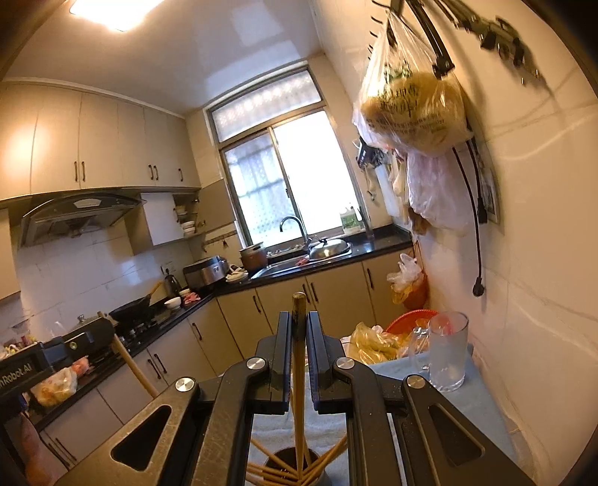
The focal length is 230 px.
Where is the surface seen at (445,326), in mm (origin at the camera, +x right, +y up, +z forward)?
(277, -124, 342)

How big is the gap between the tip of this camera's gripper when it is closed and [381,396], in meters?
0.073

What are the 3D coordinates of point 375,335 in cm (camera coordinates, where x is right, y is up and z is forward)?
(31.4, -29.7, 81.6)

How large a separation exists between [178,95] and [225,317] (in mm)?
2078

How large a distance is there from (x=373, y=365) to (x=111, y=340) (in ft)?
1.799

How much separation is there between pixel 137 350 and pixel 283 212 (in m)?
1.677

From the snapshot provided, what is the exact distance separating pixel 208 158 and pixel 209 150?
0.277 feet

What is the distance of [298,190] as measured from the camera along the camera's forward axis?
79.55 inches

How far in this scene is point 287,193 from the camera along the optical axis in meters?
2.027

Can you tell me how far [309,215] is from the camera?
2.045 meters

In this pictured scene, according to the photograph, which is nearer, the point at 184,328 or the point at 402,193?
the point at 402,193

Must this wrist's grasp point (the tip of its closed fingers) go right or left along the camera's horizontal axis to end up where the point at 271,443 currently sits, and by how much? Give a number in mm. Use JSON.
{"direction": "left", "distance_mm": 48}

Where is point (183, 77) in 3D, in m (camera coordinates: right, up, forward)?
(-0.954, 1.556, 1.335)

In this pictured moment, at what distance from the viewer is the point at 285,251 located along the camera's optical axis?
2089 mm

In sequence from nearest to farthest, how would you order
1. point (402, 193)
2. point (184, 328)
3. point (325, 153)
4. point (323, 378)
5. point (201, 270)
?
1. point (323, 378)
2. point (402, 193)
3. point (184, 328)
4. point (201, 270)
5. point (325, 153)

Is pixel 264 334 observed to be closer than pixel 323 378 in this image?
No

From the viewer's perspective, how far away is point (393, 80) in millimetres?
313

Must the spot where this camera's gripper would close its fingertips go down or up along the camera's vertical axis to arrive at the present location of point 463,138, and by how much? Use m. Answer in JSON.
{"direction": "up", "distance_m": 0.276}

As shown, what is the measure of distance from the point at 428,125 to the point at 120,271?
196.8cm

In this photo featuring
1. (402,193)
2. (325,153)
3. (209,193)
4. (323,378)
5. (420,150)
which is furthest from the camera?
(209,193)

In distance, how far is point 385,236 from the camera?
1.592 meters

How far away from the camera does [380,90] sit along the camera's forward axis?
13.43 inches

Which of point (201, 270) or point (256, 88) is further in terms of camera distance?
point (256, 88)

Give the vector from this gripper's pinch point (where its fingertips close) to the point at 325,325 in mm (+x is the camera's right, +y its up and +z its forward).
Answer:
(212, -425, 1398)

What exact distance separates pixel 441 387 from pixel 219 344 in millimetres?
1533

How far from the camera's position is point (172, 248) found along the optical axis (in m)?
2.026

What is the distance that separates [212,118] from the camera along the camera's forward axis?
6.693ft
